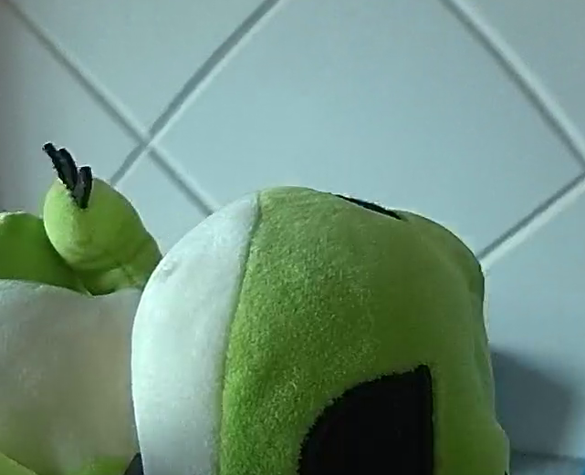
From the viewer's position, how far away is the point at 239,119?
2.428 ft

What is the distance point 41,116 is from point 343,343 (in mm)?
845

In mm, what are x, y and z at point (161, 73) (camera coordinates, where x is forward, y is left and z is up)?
(745, 180, 231)

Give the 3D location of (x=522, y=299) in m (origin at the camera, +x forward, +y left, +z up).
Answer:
(0.711, -0.310, -0.078)

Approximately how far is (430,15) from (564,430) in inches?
24.60

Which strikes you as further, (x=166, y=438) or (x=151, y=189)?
(x=151, y=189)

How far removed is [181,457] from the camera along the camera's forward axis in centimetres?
10.1

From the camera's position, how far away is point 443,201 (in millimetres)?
703

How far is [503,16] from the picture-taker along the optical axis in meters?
0.61

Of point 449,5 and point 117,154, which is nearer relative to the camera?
point 449,5

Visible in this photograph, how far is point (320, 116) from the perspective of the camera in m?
0.71

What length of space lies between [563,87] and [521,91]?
5.4 centimetres

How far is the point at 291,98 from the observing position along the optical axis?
714 mm

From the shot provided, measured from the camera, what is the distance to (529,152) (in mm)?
657

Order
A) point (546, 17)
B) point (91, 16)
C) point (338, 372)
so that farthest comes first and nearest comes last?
point (91, 16)
point (546, 17)
point (338, 372)

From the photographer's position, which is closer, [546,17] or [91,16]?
[546,17]

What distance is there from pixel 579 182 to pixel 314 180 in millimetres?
346

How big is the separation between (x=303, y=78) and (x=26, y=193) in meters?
0.49

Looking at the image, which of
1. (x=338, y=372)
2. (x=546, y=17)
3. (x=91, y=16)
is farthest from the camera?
(x=91, y=16)

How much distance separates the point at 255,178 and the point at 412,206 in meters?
0.21

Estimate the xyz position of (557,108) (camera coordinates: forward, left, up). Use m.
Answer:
(0.630, -0.322, 0.168)

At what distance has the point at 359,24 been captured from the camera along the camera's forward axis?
0.66m

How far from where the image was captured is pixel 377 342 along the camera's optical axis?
0.10m
